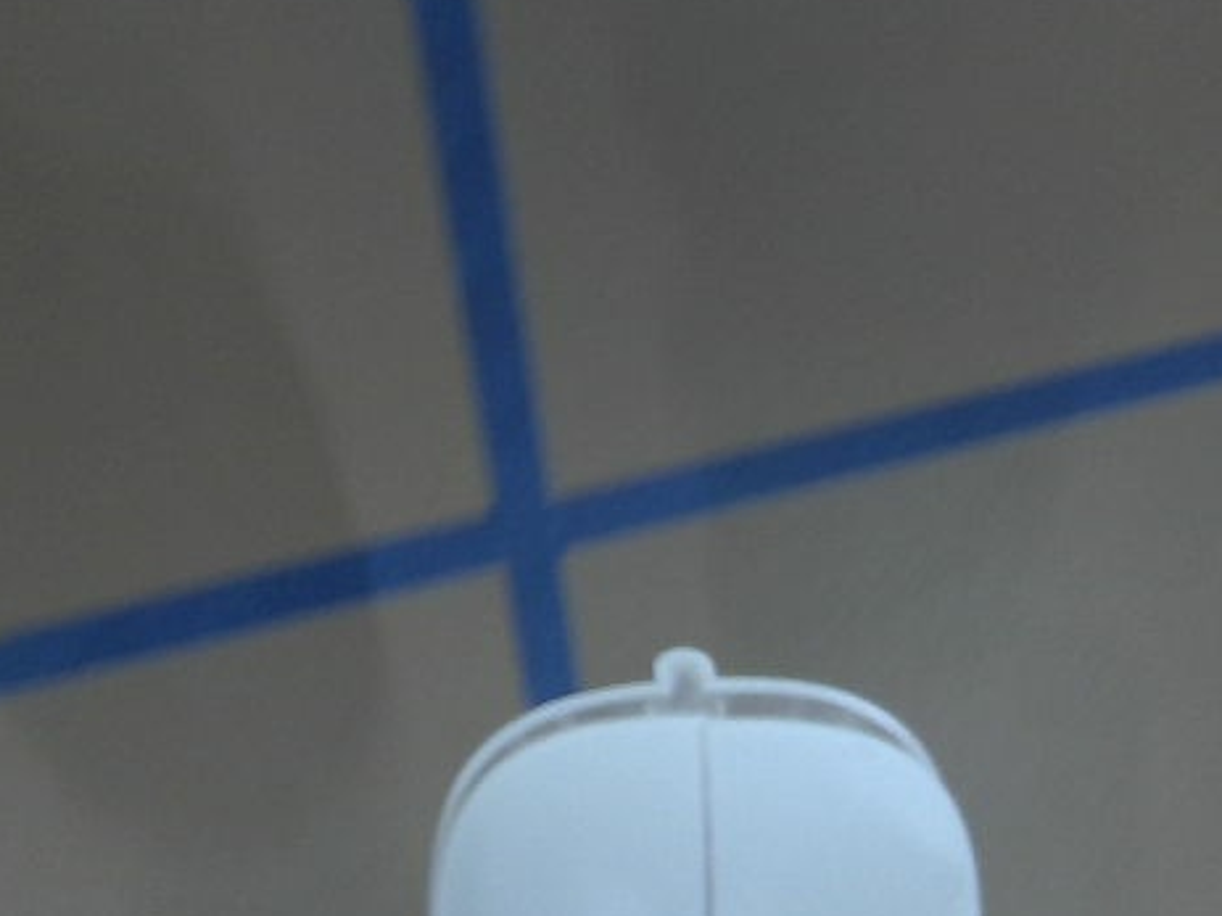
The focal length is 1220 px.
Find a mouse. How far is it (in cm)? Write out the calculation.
Location: (706, 880)
Endpoints: (434, 853), (975, 853)
Size in pixels = 975 - 434 = 541 px
True size ≈ 5.7 cm
Depth = focal length * true size / size in pixels = 1220 * 5.7 / 541 = 12.9 cm
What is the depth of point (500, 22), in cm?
18.6
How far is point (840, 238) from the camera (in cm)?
21.0
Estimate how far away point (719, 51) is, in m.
0.196
